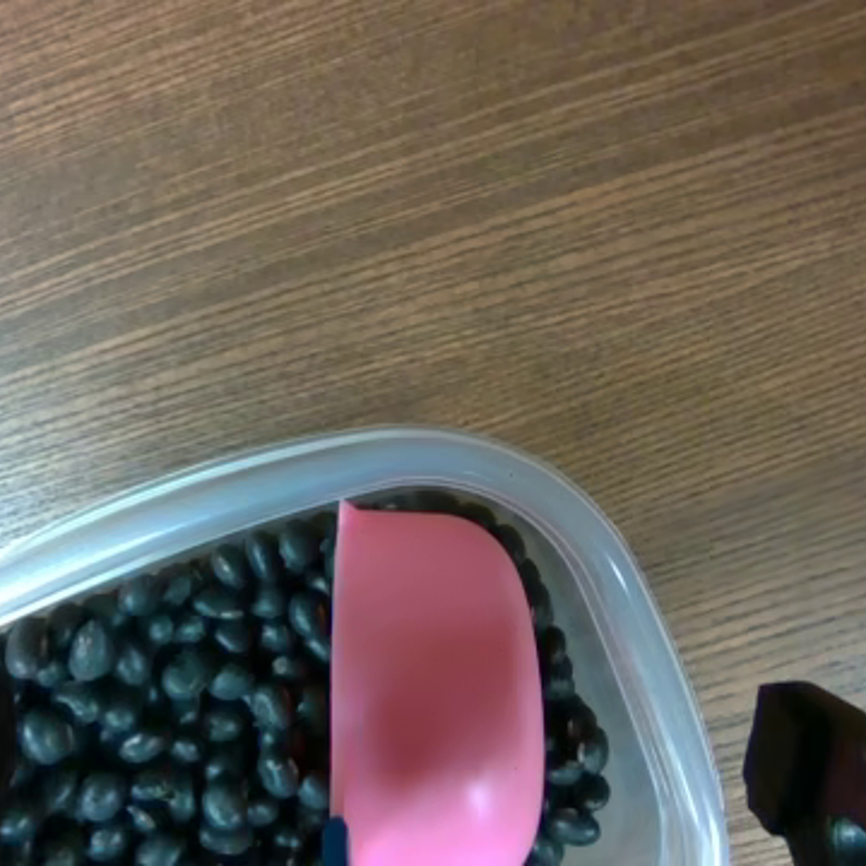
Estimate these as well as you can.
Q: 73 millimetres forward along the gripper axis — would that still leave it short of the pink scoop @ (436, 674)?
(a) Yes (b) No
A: (b)
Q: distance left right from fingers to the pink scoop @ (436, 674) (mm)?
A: Right by 7 millimetres
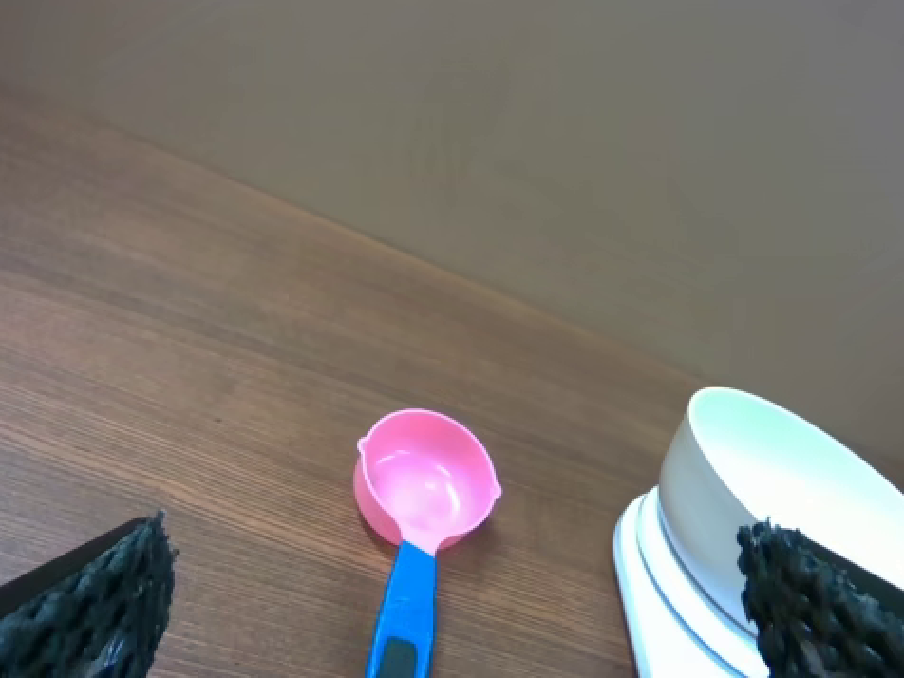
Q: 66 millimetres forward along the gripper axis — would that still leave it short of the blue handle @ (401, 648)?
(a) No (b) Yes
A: (b)
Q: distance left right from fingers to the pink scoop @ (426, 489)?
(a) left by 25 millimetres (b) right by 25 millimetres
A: (a)
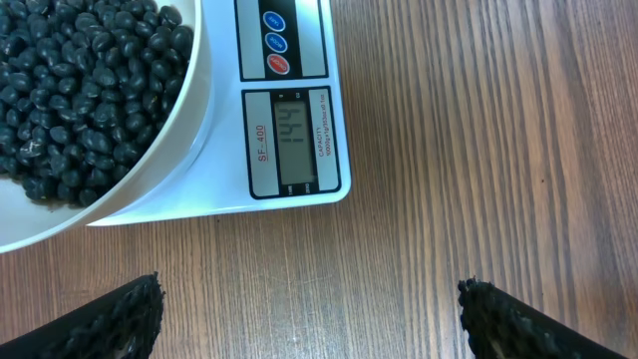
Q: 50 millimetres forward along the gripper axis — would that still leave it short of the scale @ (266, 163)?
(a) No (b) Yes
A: (b)
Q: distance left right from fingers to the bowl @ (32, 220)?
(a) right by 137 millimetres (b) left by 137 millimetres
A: (b)
